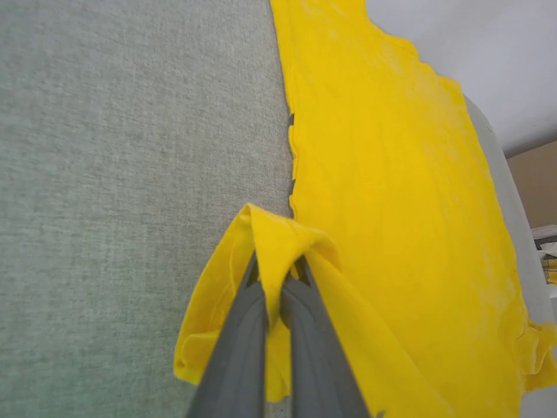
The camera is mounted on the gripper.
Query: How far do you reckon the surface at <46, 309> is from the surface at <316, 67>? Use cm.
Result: 19.9 cm
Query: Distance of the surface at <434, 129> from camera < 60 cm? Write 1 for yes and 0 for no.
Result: 1
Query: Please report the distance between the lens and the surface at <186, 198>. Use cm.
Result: 12.4 cm
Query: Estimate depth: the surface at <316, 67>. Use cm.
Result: 20.1 cm
